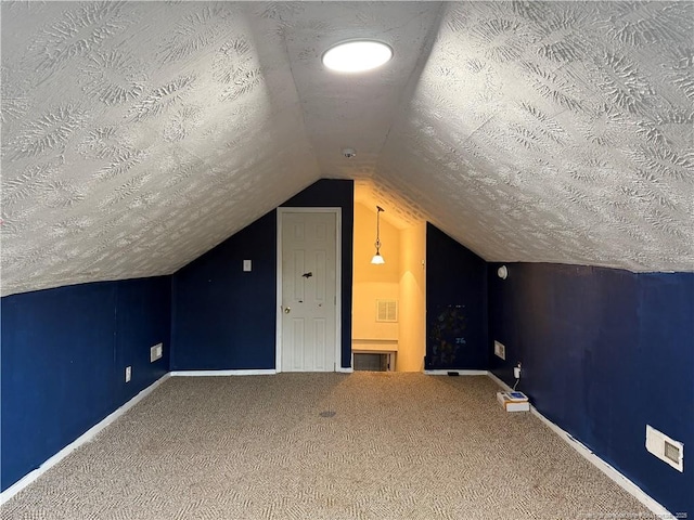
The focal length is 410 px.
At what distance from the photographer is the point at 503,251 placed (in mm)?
3832

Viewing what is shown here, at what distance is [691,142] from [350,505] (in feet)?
7.07

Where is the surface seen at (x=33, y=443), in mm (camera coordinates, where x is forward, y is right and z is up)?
(2414, -1827, -1070)

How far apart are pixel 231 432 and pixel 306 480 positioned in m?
0.94

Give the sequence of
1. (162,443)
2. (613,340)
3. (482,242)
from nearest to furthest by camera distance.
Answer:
(613,340), (162,443), (482,242)

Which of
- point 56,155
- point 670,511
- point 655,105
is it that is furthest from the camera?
point 670,511

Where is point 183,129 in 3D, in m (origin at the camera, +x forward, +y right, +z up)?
(1.80, -0.71, 0.57)

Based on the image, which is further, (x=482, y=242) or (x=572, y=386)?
(x=482, y=242)

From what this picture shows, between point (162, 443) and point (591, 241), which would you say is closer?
point (591, 241)

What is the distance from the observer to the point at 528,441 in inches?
117

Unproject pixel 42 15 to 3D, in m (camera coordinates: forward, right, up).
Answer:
(0.96, -0.70, 0.56)

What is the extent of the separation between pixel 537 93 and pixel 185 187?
1.92 meters

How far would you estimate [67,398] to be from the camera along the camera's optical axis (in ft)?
8.99

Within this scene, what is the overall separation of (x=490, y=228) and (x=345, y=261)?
1.95 metres

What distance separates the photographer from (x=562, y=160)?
170cm

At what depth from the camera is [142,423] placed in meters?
3.31

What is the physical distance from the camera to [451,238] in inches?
189

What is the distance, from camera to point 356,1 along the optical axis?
1382mm

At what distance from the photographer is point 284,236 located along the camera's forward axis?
4.86m

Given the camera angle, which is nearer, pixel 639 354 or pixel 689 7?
pixel 689 7

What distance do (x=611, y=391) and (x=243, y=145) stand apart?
8.67ft

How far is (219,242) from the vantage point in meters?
4.61

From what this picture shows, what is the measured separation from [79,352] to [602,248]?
3.40m
